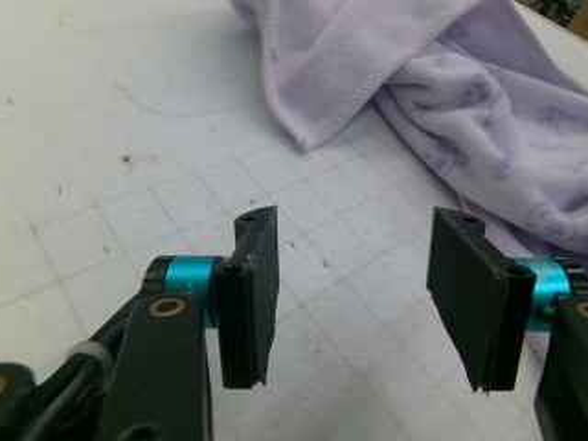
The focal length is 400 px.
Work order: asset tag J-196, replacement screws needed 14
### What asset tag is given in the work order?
The asset tag in the work order is J-196.

### Would you say the towel near (x=478, y=118) sits under 46 cm away from the camera? (Y/N)
Y

### Please tell me the depth of the surface at (x=539, y=94) as seen from the camera. (Unit: centimeters)
23.6 cm

### Guess how far the surface at (x=153, y=140) is from the lens. (Unit: centimeters)
17.5 cm

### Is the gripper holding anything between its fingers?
No, there is nothing between the gripper's fingers.

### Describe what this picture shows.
An open two-fingered gripper is over a white surface marked with grid lines, with a crumpled, patterned lavender cloth lying near the top right.

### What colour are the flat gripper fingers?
Black

### From this vantage point, how far off is the surface at (x=474, y=331), in centimeters?
7.7 cm

